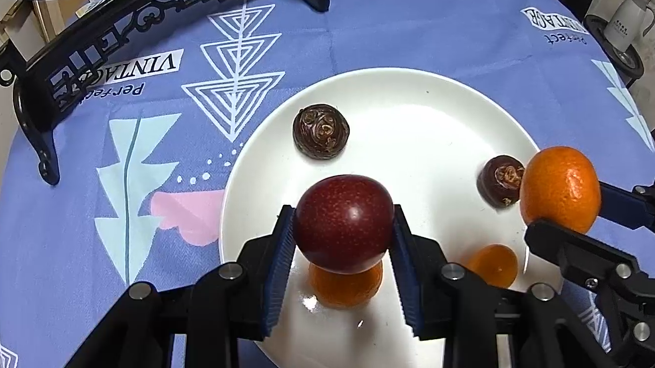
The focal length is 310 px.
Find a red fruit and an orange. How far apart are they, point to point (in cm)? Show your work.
Red fruit: at (343, 223), depth: about 9.7 cm
Orange: at (561, 189), depth: about 10.0 cm
Gap across the image: about 9.0 cm
Depth gap = 10.0 - 9.7 = 0.3 cm
Total distance = sqrt(gap across the image^2 + depth gap^2) = sqrt(9.0^2 + 0.3^2) = 9.0 cm
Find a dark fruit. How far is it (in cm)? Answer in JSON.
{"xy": [500, 176], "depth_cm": 21.2}
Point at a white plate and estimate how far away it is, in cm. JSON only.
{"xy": [423, 133], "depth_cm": 25.0}
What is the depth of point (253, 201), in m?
0.20
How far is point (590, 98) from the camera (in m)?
0.28
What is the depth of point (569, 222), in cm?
9.8
